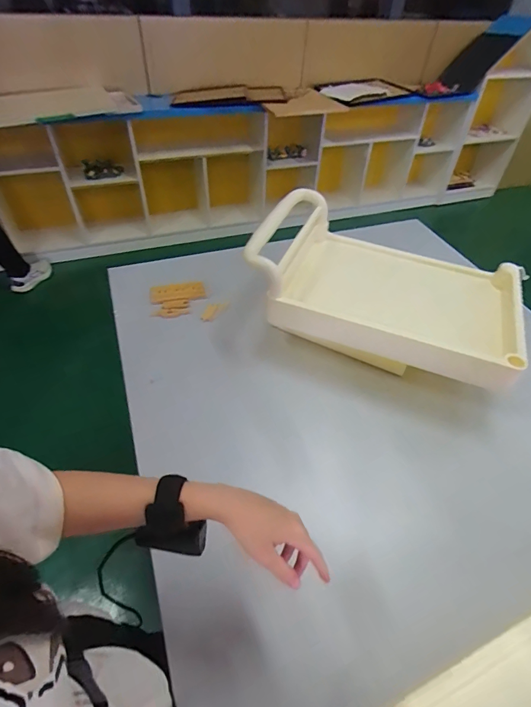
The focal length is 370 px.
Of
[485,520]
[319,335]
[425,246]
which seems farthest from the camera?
[425,246]

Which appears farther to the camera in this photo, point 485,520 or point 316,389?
point 316,389

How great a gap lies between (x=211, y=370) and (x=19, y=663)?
641mm

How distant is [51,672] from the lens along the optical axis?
0.658 feet

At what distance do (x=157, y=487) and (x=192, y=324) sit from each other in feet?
1.821

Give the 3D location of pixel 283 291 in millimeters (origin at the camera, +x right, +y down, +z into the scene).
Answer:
(38, -129, 777)

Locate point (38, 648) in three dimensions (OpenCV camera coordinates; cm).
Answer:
(-12.1, 15.7, 19.9)

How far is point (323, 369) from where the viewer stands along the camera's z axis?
0.772 m

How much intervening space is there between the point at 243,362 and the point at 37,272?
6.364 ft

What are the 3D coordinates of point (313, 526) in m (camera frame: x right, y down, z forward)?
(0.081, 0.293, 0.630)

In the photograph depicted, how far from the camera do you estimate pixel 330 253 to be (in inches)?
36.94

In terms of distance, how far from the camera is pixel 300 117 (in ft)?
7.220

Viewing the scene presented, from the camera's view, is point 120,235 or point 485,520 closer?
point 485,520

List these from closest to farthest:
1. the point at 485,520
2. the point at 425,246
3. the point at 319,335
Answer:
the point at 485,520 < the point at 319,335 < the point at 425,246

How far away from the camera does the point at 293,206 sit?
0.863 meters

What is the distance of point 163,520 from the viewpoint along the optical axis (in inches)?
14.16

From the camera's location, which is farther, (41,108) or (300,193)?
(41,108)

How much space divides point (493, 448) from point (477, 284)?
0.384m

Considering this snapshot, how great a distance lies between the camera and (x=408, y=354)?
0.693 metres

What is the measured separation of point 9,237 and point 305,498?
7.779 ft

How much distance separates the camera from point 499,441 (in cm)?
68.5

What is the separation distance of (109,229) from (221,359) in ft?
6.625

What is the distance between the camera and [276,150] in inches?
94.59
